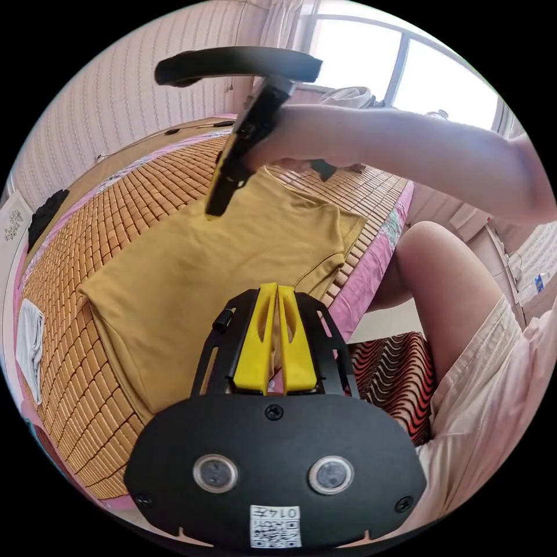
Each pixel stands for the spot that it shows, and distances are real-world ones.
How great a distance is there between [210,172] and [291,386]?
22.63 inches

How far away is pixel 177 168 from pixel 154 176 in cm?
9.3

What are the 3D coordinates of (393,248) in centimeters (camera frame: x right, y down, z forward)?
(31.3, -9.8, 38.6)

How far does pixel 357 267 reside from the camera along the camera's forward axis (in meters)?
0.28

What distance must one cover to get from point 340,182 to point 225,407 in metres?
0.60

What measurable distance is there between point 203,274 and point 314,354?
0.21m

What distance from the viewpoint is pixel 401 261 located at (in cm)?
36.4

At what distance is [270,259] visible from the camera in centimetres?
26.1

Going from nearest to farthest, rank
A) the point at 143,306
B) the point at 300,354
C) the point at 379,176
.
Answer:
the point at 300,354, the point at 143,306, the point at 379,176

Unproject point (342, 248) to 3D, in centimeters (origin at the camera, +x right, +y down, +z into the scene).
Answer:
(11.5, -6.6, 28.9)

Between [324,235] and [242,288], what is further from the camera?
[324,235]

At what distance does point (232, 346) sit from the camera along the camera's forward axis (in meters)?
0.07

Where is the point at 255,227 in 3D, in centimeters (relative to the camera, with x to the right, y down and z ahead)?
(-4.9, -10.6, 29.3)

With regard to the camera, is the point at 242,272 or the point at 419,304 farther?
the point at 419,304

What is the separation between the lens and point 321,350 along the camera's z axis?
7.4 centimetres

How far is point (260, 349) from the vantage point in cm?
7.4

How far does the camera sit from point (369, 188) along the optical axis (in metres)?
0.48

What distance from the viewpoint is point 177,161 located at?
45.5 cm

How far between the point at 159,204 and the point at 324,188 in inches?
17.85

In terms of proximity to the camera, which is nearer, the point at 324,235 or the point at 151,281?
the point at 151,281

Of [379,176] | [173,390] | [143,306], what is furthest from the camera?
[379,176]

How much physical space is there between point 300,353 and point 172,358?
19.2 centimetres

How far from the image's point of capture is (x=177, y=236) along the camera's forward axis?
10.25 inches
